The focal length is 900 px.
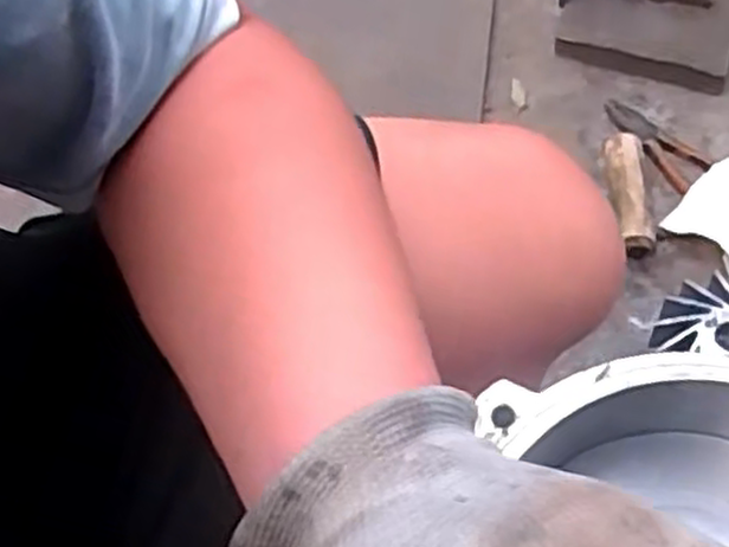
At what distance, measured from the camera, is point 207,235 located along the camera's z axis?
12.15 inches

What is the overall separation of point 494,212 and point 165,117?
0.555 feet

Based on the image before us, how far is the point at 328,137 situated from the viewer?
0.327m

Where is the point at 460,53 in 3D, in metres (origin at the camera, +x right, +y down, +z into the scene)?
(0.129, -0.276, 1.133)

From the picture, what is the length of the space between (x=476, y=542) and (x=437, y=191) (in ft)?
0.952

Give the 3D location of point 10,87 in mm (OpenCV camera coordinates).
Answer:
(-103, -56, 304)

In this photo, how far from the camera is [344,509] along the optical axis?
0.204 metres

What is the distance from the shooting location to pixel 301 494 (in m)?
0.212

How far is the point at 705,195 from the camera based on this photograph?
2.883ft

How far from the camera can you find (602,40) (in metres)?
0.988

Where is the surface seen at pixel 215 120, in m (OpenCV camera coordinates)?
(-0.047, -0.053, 0.329)

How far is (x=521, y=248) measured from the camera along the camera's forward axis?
444mm

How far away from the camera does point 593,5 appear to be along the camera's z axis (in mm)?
1015

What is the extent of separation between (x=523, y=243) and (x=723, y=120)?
61.5 cm

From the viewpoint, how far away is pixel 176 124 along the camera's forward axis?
0.337 m
